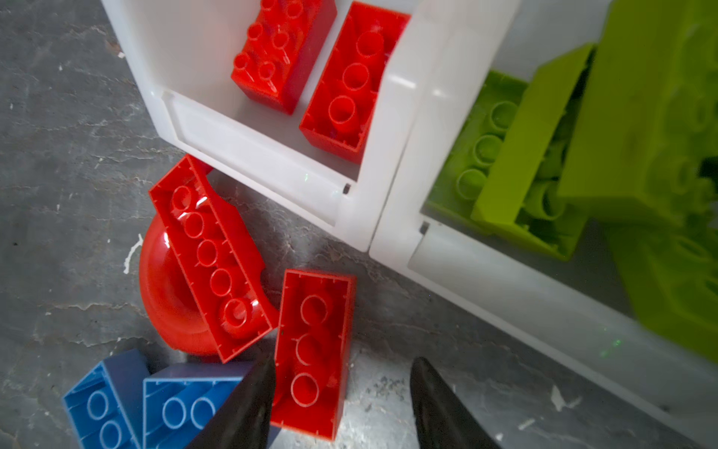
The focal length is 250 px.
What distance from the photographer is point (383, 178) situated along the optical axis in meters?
0.075

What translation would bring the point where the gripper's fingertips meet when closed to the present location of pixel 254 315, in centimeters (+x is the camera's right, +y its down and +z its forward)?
(-4.2, -0.9, 2.7)

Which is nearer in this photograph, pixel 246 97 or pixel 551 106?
pixel 551 106

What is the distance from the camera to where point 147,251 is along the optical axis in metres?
0.143

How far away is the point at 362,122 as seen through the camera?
123 mm

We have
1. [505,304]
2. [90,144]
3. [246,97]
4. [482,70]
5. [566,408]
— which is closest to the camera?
[482,70]

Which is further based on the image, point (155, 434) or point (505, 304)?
point (155, 434)

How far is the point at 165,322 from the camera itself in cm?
13.7

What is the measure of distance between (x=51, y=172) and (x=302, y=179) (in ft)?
0.713

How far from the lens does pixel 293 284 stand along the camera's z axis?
11.6cm

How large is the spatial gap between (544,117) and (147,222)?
0.214 meters

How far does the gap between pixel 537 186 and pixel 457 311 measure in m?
0.063

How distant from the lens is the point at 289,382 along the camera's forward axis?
116 mm

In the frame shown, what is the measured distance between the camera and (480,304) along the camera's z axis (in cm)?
8.8

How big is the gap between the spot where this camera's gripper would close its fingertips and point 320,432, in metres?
0.036

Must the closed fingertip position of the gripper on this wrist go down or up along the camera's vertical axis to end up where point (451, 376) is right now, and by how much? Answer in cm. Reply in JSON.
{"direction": "down", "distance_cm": 1.7}

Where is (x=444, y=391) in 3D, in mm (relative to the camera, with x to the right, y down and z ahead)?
(30, 46, 74)

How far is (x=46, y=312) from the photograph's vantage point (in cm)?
17.2

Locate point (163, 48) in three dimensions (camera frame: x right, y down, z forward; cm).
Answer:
(-7.5, -6.9, 10.5)

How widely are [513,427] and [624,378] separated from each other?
2.14 inches

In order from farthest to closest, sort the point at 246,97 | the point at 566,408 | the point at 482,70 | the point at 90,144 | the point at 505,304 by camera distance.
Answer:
the point at 90,144 > the point at 246,97 > the point at 566,408 > the point at 505,304 > the point at 482,70

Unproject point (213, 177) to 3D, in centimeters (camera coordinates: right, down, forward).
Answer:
(-8.1, -2.7, 15.6)

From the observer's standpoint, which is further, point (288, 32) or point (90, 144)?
point (90, 144)

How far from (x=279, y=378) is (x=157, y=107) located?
128 millimetres

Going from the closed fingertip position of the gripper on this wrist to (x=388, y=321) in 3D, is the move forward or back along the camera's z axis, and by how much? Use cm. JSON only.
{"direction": "forward", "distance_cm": 3.4}

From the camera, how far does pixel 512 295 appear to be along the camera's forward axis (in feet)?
0.267

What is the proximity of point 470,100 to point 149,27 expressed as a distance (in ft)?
0.398
